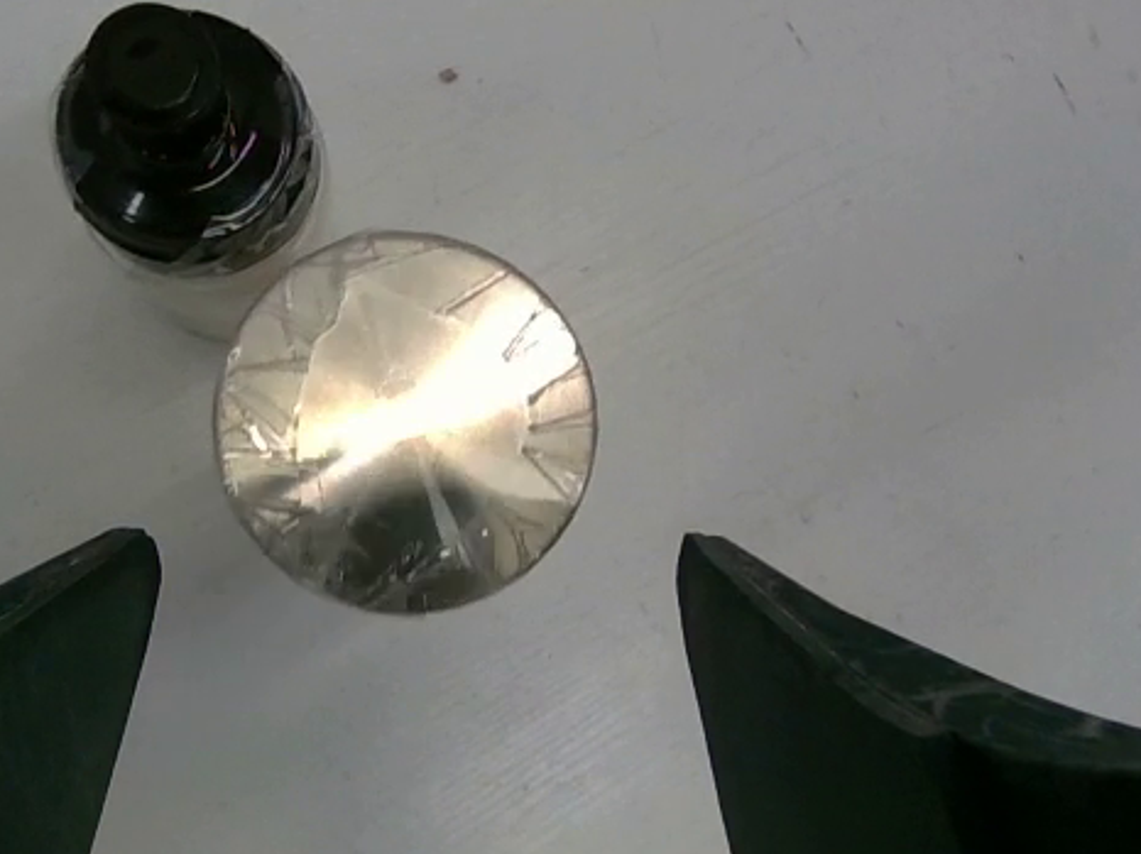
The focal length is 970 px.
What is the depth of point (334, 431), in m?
0.17
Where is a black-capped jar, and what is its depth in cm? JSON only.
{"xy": [189, 157], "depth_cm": 20.4}
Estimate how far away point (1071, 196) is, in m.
0.35
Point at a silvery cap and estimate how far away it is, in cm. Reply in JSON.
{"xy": [405, 419], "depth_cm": 17.0}
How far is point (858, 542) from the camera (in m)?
0.34
